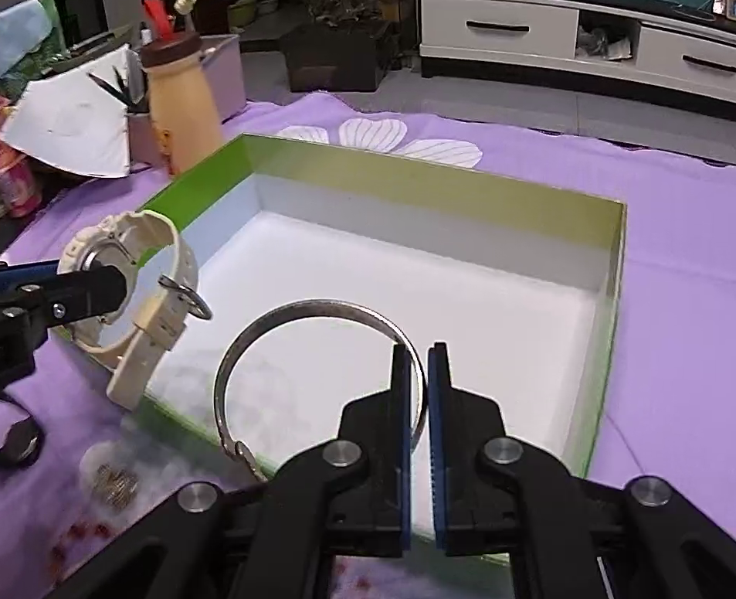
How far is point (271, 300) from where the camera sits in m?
0.31

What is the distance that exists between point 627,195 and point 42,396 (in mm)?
482

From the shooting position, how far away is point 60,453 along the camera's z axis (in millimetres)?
233

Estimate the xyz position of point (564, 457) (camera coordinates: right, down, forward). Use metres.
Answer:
(0.090, 0.077, 0.203)

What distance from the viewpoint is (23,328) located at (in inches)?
4.06

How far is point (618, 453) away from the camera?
0.21 m

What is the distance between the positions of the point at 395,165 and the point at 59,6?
411.7 cm

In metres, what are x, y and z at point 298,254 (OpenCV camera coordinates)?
(-0.050, -0.032, 0.340)

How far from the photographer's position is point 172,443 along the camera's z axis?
218mm

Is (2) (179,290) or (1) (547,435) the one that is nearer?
(2) (179,290)

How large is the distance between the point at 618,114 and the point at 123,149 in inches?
63.48

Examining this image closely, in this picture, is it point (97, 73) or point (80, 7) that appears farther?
point (80, 7)

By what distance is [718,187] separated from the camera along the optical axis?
14.16 inches

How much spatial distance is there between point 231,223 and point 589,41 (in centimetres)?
166.5

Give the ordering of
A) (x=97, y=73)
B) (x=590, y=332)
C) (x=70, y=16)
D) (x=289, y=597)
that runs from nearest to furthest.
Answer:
1. (x=289, y=597)
2. (x=590, y=332)
3. (x=97, y=73)
4. (x=70, y=16)

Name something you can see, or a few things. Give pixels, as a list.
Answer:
- thin silver bangle (244, 346)

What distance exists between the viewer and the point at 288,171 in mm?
339

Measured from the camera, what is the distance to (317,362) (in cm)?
27.1
